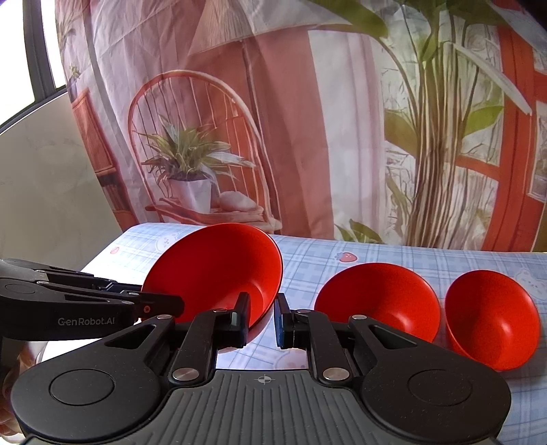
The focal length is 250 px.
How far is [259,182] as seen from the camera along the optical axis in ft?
1.667

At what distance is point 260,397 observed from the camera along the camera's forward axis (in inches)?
1.93

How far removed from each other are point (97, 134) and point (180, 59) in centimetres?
47.5

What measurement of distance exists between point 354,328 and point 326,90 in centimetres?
36.7

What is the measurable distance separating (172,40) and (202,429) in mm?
574

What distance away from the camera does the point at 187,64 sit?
39.7 centimetres

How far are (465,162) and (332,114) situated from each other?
0.734ft

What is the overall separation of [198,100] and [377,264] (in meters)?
0.431

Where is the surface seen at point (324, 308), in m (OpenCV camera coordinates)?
(0.061, 0.066, 0.237)

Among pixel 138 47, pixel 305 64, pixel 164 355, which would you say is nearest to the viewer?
pixel 164 355

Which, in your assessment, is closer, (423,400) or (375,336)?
(423,400)

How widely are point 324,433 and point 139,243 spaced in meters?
0.550

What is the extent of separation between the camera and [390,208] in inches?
15.82

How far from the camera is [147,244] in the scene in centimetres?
49.6

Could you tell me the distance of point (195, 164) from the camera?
54.9 centimetres

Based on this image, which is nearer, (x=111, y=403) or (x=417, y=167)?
(x=111, y=403)

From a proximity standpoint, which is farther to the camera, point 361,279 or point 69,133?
point 69,133

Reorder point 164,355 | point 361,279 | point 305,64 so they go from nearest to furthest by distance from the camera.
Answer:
point 164,355
point 361,279
point 305,64

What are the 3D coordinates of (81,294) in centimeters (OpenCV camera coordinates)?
(-9.8, 2.9, 11.1)

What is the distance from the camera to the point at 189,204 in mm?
638

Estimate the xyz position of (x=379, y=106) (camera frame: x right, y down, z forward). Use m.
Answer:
(0.174, -0.196, 0.311)

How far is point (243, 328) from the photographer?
9.6 cm

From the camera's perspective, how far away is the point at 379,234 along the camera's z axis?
44.4 centimetres
